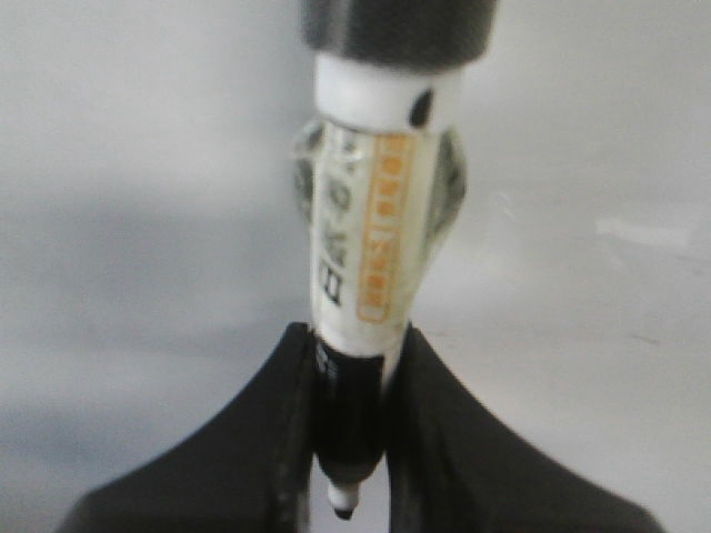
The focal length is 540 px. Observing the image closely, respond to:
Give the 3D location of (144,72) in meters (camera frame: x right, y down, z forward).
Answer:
(-0.043, -0.034, 0.111)

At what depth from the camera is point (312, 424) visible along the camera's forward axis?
0.334 feet

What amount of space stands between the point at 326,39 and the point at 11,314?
0.383 feet

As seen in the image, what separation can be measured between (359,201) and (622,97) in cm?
5.9

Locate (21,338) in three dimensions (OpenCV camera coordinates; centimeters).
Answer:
(-8.7, 2.5, 14.3)

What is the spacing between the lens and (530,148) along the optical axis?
10.6cm

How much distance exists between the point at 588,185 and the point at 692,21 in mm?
35

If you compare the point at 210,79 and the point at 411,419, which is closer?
the point at 411,419

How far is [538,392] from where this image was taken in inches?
5.46

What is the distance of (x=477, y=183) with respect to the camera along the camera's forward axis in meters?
0.108

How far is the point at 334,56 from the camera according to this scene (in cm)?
6.9

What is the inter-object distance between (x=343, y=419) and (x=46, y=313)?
83 millimetres

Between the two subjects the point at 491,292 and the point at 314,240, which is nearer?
the point at 314,240

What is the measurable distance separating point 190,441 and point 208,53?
0.074 meters

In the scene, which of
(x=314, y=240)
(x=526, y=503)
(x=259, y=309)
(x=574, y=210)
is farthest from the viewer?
(x=259, y=309)

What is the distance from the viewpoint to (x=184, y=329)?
135 mm

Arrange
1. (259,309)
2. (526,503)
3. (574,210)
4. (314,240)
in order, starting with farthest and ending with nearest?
(259,309) > (574,210) > (314,240) > (526,503)

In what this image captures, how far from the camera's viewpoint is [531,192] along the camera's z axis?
0.108m

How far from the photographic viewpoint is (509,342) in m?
0.131

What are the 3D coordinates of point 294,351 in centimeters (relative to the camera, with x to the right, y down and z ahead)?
(-1.2, 2.1, 10.5)

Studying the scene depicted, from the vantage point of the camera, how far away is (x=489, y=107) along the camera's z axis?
10.5cm

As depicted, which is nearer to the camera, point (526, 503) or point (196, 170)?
point (526, 503)

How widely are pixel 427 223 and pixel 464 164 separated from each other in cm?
1.4
